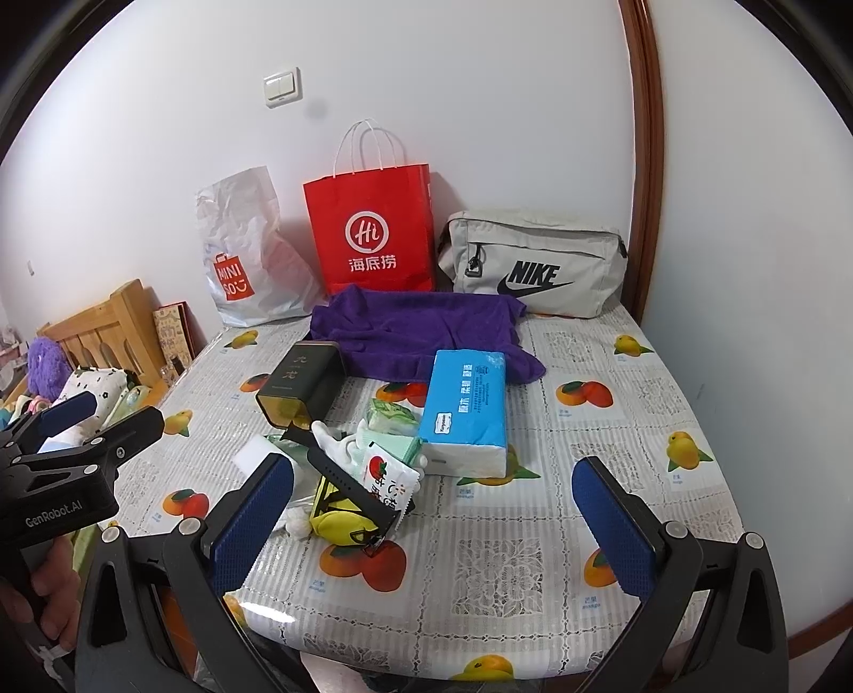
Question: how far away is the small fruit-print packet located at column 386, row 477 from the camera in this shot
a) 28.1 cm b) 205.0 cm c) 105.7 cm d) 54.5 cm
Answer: a)

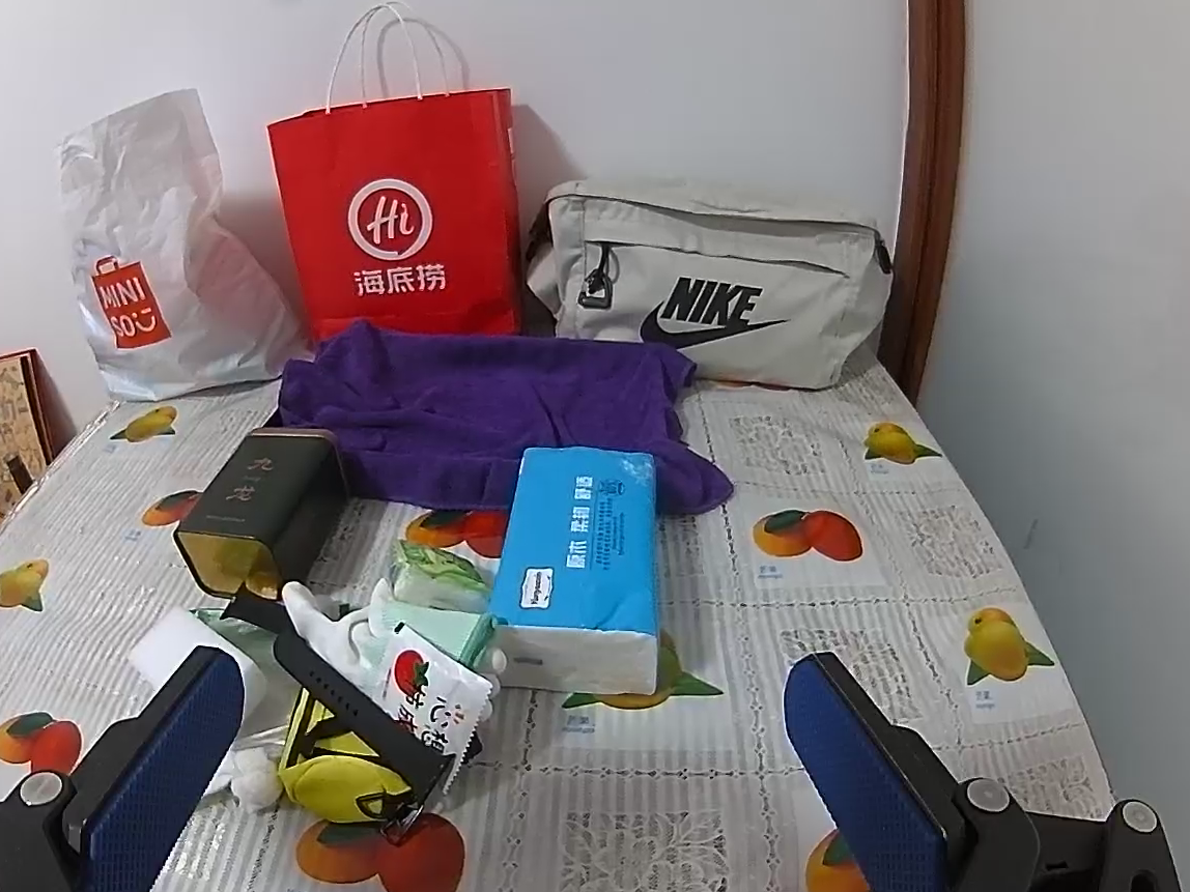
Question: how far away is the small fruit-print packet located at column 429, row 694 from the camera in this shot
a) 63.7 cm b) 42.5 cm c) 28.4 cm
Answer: c)

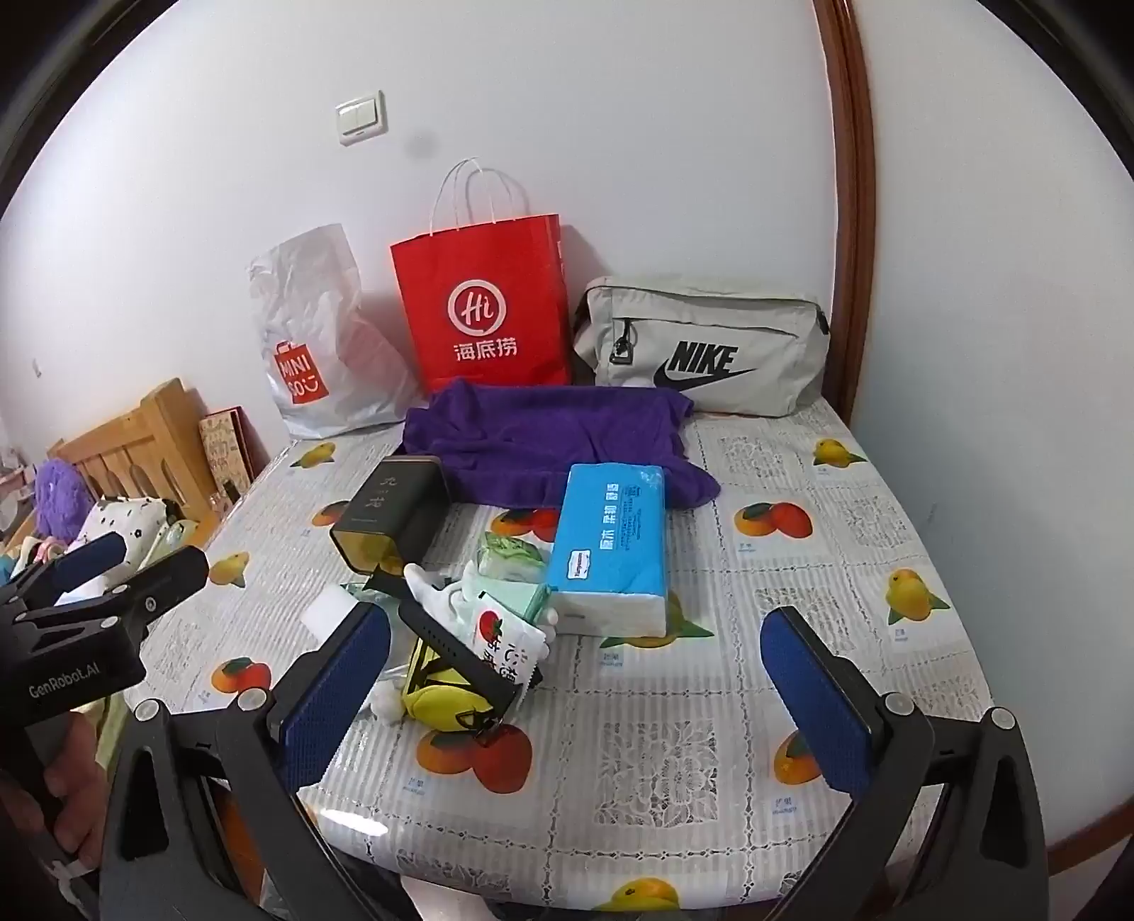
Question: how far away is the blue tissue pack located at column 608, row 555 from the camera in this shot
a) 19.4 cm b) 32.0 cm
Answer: b)

